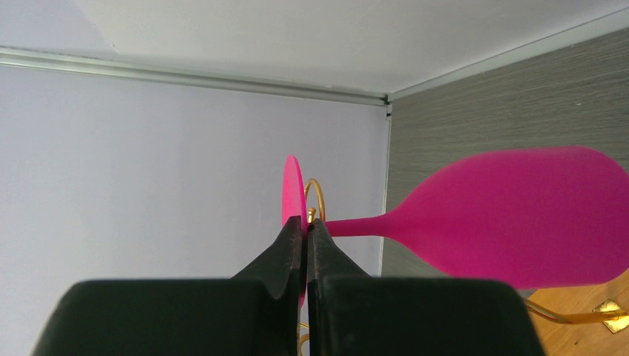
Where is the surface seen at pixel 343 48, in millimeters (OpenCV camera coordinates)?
(53, -218, 523)

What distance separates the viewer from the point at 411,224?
0.162 meters

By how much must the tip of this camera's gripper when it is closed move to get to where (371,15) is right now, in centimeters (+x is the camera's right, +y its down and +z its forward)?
(8.0, -22.7, 25.0)

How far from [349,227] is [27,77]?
2.572 feet

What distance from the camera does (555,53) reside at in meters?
0.402

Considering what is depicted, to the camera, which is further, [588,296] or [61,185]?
[61,185]

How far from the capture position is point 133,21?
460 millimetres

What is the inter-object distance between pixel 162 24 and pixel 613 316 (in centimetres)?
64.7

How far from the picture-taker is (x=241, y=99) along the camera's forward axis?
29.75 inches

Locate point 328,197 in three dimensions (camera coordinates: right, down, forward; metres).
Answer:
(0.046, 0.041, 0.839)

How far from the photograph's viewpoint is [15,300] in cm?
65.5

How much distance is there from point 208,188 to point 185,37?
1.142 ft

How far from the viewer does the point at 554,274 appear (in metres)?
0.153

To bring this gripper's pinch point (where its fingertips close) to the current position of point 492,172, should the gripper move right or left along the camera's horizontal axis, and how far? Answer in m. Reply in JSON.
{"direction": "right", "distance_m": 0.092}

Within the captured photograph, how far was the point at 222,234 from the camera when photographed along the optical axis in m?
0.767

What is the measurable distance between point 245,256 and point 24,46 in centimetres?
60.7

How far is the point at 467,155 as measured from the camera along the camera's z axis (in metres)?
0.538

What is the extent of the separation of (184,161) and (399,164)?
0.492 meters

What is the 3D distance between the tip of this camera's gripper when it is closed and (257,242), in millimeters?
670

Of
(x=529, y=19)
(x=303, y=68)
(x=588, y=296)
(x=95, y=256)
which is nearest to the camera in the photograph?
(x=588, y=296)

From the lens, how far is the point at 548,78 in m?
0.409

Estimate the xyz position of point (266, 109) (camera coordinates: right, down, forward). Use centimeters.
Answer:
(-10.6, -17.5, 77.5)

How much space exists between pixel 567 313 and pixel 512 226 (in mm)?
317

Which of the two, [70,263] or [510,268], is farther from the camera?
[70,263]

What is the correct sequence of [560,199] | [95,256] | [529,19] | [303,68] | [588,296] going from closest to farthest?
[560,199], [588,296], [529,19], [303,68], [95,256]

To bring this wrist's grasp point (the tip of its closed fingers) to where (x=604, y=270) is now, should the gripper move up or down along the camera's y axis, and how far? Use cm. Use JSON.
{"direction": "down", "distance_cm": 2.5}

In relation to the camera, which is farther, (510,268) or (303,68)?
(303,68)
